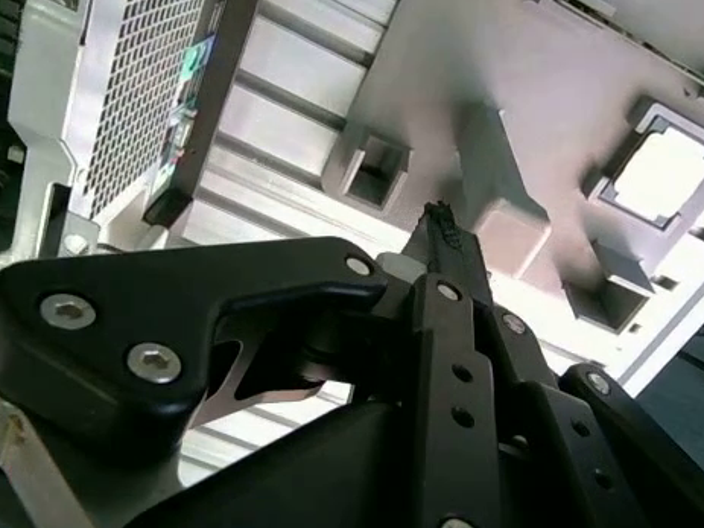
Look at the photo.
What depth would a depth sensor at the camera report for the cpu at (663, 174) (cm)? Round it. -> 33
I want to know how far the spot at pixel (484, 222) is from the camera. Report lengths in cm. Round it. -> 22
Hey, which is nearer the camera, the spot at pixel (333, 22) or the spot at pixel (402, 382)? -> spot at pixel (402, 382)
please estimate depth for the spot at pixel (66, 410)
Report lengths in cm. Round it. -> 7
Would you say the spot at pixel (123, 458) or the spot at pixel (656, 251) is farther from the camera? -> spot at pixel (656, 251)
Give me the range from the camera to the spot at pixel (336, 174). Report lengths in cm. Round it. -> 37
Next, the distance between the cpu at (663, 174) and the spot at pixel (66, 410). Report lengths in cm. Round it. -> 34
